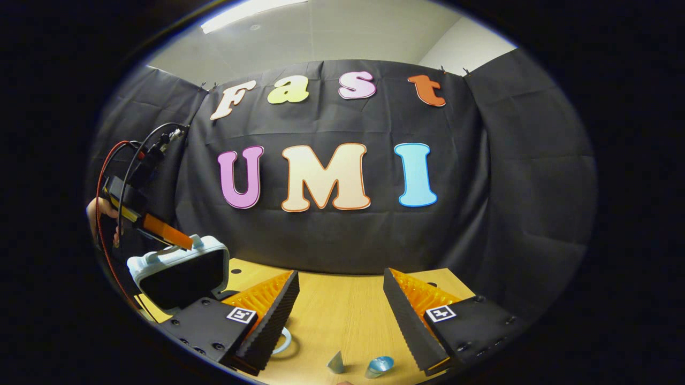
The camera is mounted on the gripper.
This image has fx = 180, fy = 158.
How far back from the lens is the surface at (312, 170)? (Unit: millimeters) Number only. 719
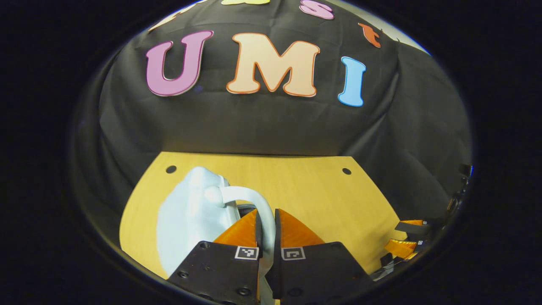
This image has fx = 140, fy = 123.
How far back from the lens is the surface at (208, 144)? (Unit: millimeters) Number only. 551
